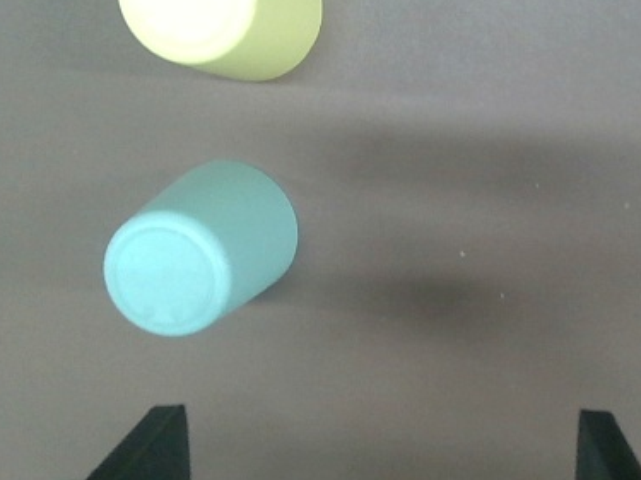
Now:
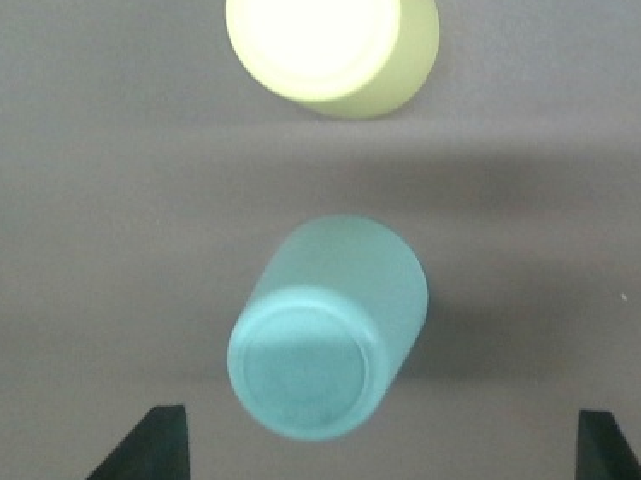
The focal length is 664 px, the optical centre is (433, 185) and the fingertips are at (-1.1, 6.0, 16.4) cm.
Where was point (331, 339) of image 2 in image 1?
[188, 257]
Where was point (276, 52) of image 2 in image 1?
[155, 19]
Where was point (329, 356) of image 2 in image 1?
[184, 270]
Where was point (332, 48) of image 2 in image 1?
[199, 22]
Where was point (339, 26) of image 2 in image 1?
[205, 4]
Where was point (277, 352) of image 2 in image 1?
[143, 261]
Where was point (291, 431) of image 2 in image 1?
[148, 325]
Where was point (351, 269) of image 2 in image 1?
[218, 205]
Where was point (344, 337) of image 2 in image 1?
[199, 257]
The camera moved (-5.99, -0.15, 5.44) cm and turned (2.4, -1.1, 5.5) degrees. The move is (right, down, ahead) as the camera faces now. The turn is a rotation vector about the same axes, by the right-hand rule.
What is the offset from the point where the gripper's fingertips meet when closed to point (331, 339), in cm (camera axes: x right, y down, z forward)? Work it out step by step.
In image 1: (188, 257)
Lens distortion: small
Corrected for the turn = (188, 257) rotated by (-2.4, 1.1, -5.5) degrees = (210, 307)
Disparity in x = 210 − 331 = -121 px
Pixels from centre = 210 − 433 = -223 px
Depth = (focal length × move right − pixels from centre × move ahead) ÷ disparity = (664 × (-5.99) − (-223) × 5.44) ÷ (-121) = (-3977.36 − (-1213.12)) ÷ (-121) = -2764.24 ÷ (-121) = 22.8 cm
Right of the camera = (x − centre x) × depth ÷ focal length = (331 − 433) × 22.8 ÷ 664 = -3.5 cm
Down from the camera = (y − centre y) × depth ÷ focal length = (339 − 185) × 22.8 ÷ 664 = 5.3 cm
Offset = (right, down, depth) − fingertips = (-3.5, 5.3, 22.8) − (-1.1, 6.0, 16.4) = (-2.4, -0.7, 6.4) cm
Between the fingers? no
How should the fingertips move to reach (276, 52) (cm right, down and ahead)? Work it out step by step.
In image 1: (155, 19)
Lens distortion: small
Corrected for the turn = (155, 19) rotated by (-2.4, 1.1, -5.5) degrees = (159, 76)
Disparity in x = 159 − 276 = -117 px
Pixels from centre = 159 − 433 = -274 px
Depth = (focal length × move right − pixels from centre × move ahead) ÷ disparity = (664 × (-5.99) − (-274) × 5.44) ÷ (-117) = (-3977.36 − (-1490.56)) ÷ (-117) = -2486.8 ÷ (-117) = 21.3 cm
Right of the camera = (x − centre x) × depth ÷ focal length = (276 − 433) × 21.3 ÷ 664 = -5.0 cm
Down from the camera = (y − centre y) × depth ÷ focal length = (52 − 185) × 21.3 ÷ 664 = -4.3 cm
Offset = (right, down, depth) − fingertips = (-5.0, -4.3, 21.3) − (-1.1, 6.0, 16.4) = (-3.9, -10.3, 4.9) cm
Between the fingers? no
